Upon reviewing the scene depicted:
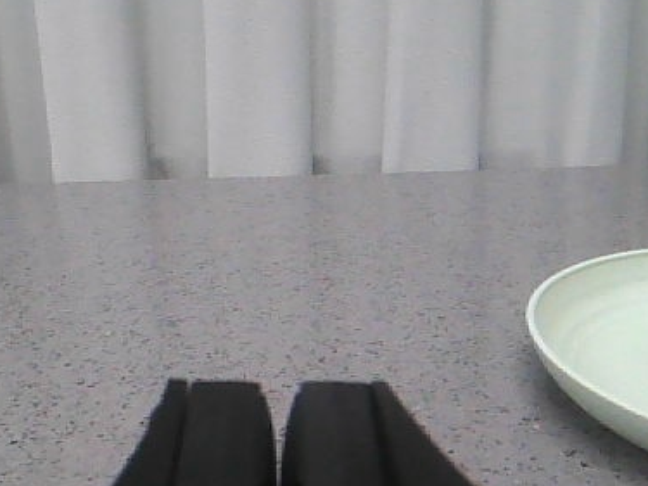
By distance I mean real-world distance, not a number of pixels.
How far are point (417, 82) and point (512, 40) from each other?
84mm

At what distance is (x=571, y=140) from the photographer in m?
0.718

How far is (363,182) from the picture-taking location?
0.695m

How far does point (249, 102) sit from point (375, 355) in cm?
38.1

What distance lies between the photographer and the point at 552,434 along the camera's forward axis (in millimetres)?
314

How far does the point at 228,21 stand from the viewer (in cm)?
69.1

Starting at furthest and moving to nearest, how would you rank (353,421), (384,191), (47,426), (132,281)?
(384,191), (132,281), (47,426), (353,421)

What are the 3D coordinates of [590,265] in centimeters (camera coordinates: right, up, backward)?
(12.5, -1.1, -40.6)

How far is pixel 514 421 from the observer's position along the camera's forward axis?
12.79 inches

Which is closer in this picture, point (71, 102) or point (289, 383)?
point (289, 383)

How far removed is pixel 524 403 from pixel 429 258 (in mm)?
180

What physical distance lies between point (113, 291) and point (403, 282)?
0.539 feet

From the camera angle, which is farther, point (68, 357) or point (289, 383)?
point (68, 357)

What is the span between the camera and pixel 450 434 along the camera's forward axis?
317mm

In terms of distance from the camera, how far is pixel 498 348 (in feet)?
1.267

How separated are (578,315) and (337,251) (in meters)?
0.176

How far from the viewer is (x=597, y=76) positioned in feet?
2.263

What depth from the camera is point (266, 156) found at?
72.9 centimetres

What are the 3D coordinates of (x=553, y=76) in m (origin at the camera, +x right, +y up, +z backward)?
(0.188, 0.136, -0.707)

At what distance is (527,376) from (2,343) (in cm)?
25.1

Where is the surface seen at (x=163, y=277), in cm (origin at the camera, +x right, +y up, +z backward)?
(-9.5, -2.0, -49.7)

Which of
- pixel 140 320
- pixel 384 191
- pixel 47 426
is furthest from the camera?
pixel 384 191

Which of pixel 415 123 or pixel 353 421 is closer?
pixel 353 421
